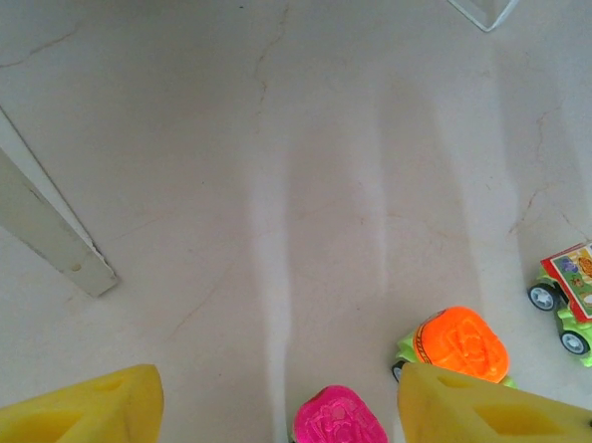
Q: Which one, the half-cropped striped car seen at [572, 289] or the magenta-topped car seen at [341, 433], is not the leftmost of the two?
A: The half-cropped striped car.
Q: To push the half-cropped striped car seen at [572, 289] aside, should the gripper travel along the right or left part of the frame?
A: Right.
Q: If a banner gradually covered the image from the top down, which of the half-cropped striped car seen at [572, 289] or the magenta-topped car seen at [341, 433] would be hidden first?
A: The half-cropped striped car.
